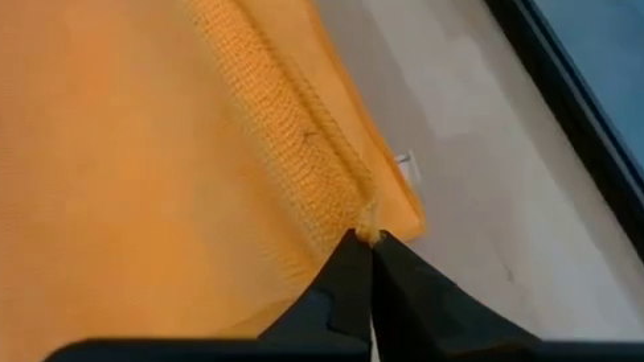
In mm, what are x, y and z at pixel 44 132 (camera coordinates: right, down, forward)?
(-120, -21, 184)

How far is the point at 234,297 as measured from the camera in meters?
0.168

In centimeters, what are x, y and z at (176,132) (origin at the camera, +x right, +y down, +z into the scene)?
(-6.6, -2.2, 19.5)

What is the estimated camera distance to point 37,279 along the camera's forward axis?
0.533 feet

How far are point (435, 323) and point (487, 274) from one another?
0.188 m

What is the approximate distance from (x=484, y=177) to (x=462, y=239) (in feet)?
0.144

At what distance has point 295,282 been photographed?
158 millimetres

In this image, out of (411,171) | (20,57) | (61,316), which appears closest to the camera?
(61,316)

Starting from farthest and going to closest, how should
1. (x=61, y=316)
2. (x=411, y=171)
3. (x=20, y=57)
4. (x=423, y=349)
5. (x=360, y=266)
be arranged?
1. (x=411, y=171)
2. (x=20, y=57)
3. (x=61, y=316)
4. (x=360, y=266)
5. (x=423, y=349)

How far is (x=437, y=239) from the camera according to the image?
23.1 cm

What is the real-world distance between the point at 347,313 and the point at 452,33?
0.885 feet

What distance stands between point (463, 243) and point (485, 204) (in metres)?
0.030

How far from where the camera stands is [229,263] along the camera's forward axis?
173 millimetres

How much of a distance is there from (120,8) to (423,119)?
0.174m

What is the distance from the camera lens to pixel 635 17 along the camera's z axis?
1461mm

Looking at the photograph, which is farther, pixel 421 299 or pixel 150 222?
pixel 150 222

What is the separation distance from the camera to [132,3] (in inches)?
8.36

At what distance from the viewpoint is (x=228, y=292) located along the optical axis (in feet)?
0.557

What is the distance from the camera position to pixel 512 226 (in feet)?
0.815

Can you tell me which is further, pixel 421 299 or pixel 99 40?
pixel 99 40

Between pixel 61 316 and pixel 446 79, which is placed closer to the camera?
pixel 61 316

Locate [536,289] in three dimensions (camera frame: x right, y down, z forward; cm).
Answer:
(11.9, 6.1, 23.8)

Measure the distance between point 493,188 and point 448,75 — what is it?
0.254ft
